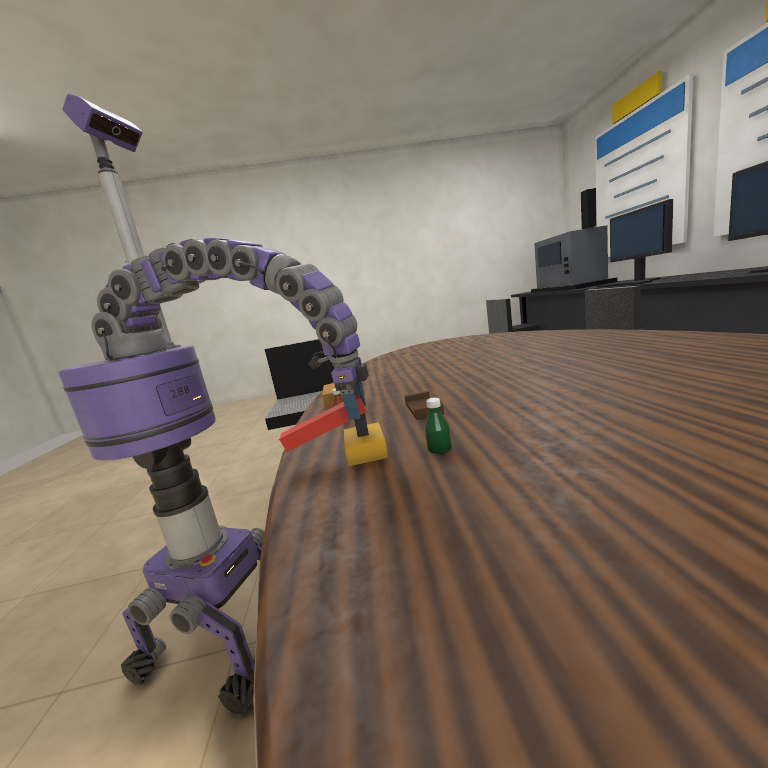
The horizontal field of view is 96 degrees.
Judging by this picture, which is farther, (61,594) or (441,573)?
(61,594)

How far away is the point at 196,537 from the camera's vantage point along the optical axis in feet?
3.656

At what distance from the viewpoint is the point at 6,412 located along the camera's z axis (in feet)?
14.355

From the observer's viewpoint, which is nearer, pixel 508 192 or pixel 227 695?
pixel 227 695

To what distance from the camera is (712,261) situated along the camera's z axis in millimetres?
3494

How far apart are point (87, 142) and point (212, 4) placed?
2.325 metres

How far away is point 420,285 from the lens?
5.369m

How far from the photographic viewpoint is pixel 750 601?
1.211 ft

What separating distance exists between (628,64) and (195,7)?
4479 mm

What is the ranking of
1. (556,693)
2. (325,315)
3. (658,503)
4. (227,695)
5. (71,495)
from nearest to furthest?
(556,693), (658,503), (325,315), (227,695), (71,495)

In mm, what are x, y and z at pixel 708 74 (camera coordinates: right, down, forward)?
(3062, -2920, 3218)

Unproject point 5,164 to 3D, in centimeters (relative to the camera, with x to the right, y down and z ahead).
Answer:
(-410.9, -238.3, 370.2)

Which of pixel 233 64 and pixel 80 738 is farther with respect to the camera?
pixel 233 64

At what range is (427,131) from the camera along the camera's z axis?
4.639 metres

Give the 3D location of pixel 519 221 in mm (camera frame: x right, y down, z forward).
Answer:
(2131, -2556, 5363)

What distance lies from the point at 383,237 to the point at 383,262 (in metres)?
0.358

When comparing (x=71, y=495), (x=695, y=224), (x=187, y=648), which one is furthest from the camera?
(x=695, y=224)

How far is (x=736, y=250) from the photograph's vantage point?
3.271 m

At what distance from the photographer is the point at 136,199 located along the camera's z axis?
4.616m

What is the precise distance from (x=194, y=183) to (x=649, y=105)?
5.583 meters

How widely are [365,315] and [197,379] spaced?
4.434 meters

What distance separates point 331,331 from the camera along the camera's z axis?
0.759 metres

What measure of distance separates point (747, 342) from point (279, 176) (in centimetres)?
528.3
